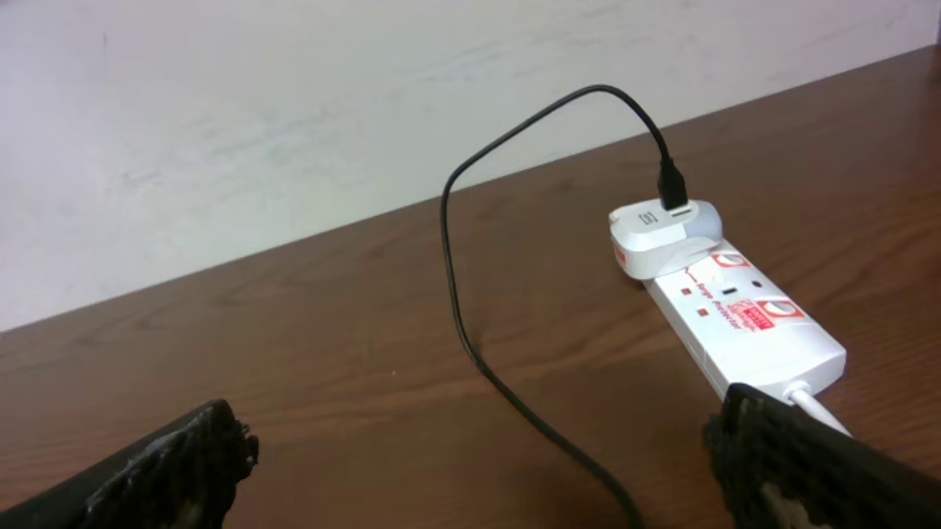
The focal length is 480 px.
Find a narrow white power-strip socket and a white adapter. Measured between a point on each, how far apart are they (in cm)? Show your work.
Narrow white power-strip socket: pixel (756, 343), depth ≈ 25.6 cm
White adapter: pixel (662, 237), depth ≈ 31.6 cm
Difference across the image ≈ 6.6 cm
Depth difference = 31.6 - 25.6 = 6.0 cm
Straight-line distance = √(difference across the image² + depth difference²) = √(6.6² + 6.0²) = 8.9 cm
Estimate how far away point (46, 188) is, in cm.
57.8
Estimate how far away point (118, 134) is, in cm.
54.8
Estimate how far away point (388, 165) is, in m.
0.591
